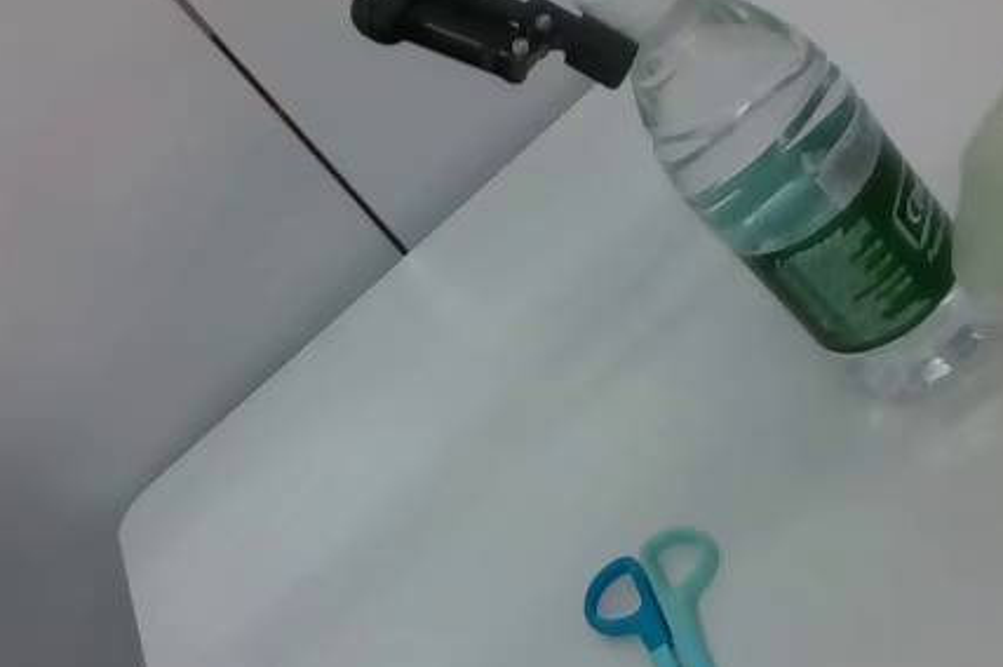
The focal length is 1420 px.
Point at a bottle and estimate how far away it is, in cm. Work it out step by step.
Position in the image: (771, 149)
Endpoints: (707, 225), (851, 89)
Span in pixels = √((851 - 707)² + (225 - 89)²) = 198 px
Real span ≈ 5.8 cm
Depth = focal length · real span / span in pixels = 1420 · 5.8 / 198 = 41.6 cm
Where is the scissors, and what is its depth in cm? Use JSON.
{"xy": [668, 623], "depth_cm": 48.5}
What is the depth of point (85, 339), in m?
0.816
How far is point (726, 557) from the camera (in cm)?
49.9
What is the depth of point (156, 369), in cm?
84.0
